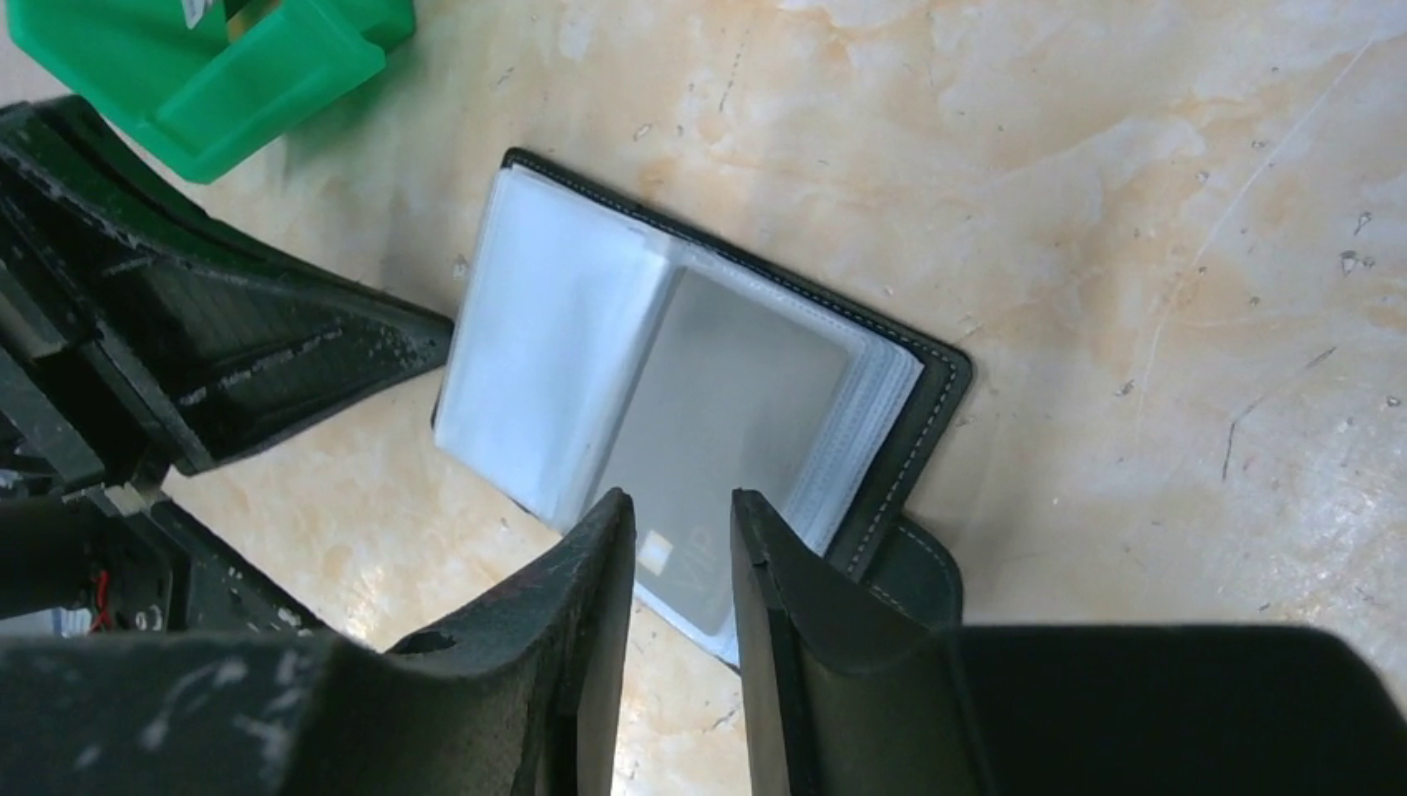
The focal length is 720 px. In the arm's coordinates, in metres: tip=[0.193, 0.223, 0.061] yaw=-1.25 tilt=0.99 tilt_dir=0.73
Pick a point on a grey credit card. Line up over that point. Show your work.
Grey credit card: pixel (730, 402)
Spot straight below the gripper: (784, 480)
Gap right in the picture ≈ -0.009 m
Gap up in the picture ≈ 0.021 m
Picture right, in the arm's axes = (cos(yaw), sin(yaw)) = (cos(-1.25), sin(-1.25)) = (0.315, -0.949)
Picture up, in the arm's axes = (-sin(yaw), cos(yaw)) = (0.949, 0.315)
Move = gap right × picture right + gap up × picture up = -0.009 × (0.315, -0.949) + 0.021 × (0.949, 0.315) = (0.017, 0.015) m
Target = tip + move = (0.193, 0.223) + (0.017, 0.015) = (0.210, 0.238) m
Length of the move = √(0.017² + 0.015²) = 0.023 m
Lined up to begin with (within 0.02 m)? 0.023 ≥ 0.02, so no
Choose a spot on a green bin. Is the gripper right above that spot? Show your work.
Green bin: pixel (203, 92)
Spot straight below the gripper: (784, 480)
Gap right in the picture ≈ -0.199 m
Gap up in the picture ≈ 0.129 m
Picture right, in the arm's axes = (cos(yaw), sin(yaw)) = (cos(-1.25), sin(-1.25)) = (0.315, -0.949)
Picture up, in the arm's axes = (-sin(yaw), cos(yaw)) = (0.949, 0.315)
Move = gap right × picture right + gap up × picture up = -0.199 × (0.315, -0.949) + 0.129 × (0.949, 0.315) = (0.060, 0.229) m
Target = tip + move = (0.193, 0.223) + (0.060, 0.229) = (0.253, 0.452) m
Length of the move = √(0.060² + 0.229²) = 0.237 m
Lined up (within 0.02 m)? 0.237 ≥ 0.02, so no
